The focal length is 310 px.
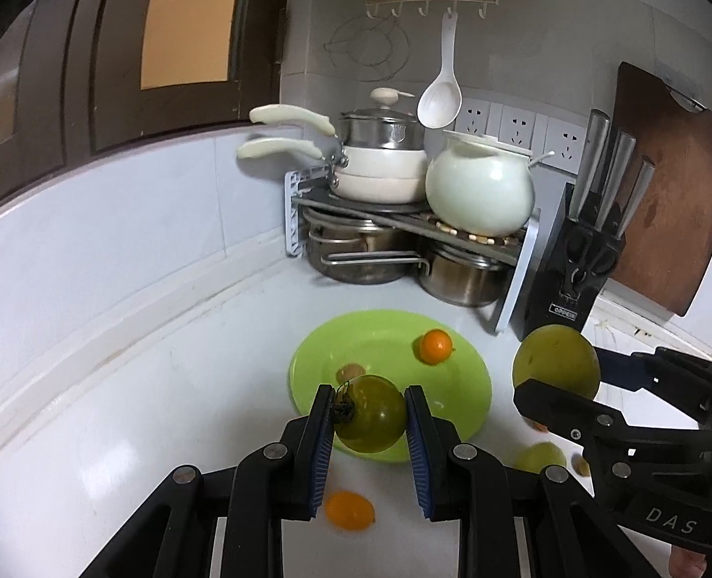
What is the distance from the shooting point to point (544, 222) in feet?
1.578

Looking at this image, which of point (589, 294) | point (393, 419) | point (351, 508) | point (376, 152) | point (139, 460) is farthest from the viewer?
point (376, 152)

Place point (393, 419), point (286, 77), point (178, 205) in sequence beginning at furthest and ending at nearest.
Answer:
1. point (286, 77)
2. point (178, 205)
3. point (393, 419)

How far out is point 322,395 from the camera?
4.22 inches

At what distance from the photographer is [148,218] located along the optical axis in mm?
339

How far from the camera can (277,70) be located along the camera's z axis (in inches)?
18.30

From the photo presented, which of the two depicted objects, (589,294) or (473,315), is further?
(473,315)

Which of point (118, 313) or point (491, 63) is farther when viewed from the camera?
point (491, 63)

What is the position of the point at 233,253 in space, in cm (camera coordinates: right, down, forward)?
(-20.3, -6.1, 48.3)

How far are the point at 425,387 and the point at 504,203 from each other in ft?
0.784

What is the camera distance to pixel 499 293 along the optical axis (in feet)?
1.534

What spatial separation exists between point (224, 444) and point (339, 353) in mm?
169

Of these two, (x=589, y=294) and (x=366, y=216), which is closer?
(x=589, y=294)

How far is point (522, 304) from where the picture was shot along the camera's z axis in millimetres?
489

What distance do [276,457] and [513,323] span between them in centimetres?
45.6

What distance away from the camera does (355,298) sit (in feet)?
1.566

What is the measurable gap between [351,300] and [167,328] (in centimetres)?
28.3

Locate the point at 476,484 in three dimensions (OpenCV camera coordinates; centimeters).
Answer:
(2.9, 4.7, 6.0)

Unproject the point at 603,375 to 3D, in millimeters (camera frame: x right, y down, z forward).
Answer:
(137, 44, 125)

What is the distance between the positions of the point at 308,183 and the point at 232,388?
0.368 meters

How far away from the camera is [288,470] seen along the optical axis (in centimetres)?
7.2

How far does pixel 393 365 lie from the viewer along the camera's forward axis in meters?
0.348

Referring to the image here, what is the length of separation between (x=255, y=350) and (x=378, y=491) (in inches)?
8.88
